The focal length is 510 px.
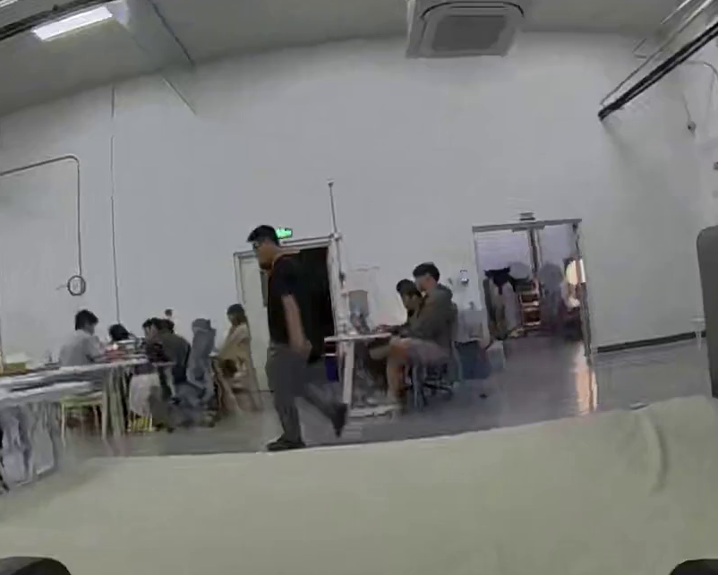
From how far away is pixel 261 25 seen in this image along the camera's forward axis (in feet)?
22.771

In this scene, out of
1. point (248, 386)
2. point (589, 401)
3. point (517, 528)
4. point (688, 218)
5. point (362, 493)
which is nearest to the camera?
point (517, 528)

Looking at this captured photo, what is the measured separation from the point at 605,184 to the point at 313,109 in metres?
4.688

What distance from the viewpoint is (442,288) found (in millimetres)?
4503

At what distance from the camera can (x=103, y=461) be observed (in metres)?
1.361

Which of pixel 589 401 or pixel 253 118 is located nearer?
pixel 589 401

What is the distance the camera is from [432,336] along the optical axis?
439.3 centimetres

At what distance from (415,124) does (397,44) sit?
143.6 cm

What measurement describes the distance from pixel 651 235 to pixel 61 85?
32.787 ft

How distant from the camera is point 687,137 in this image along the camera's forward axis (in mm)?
7262

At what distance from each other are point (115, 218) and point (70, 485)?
23.828 feet

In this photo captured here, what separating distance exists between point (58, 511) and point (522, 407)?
3894mm

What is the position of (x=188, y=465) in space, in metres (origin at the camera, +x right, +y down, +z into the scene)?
(-0.471, 0.486, 1.298)

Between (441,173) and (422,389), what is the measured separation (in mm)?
3783

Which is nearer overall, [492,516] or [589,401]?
[492,516]

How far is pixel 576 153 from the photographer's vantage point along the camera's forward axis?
7376 millimetres

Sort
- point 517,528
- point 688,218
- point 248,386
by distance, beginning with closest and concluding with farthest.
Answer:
point 517,528, point 248,386, point 688,218

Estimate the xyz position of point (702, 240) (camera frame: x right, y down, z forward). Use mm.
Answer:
(1048, -155, 1332)

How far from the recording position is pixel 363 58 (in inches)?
298.89

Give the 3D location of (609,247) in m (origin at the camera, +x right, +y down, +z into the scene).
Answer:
(3.860, -0.646, 7.276)

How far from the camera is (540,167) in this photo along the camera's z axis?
7.382 metres

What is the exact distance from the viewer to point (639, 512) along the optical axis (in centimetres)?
64.8
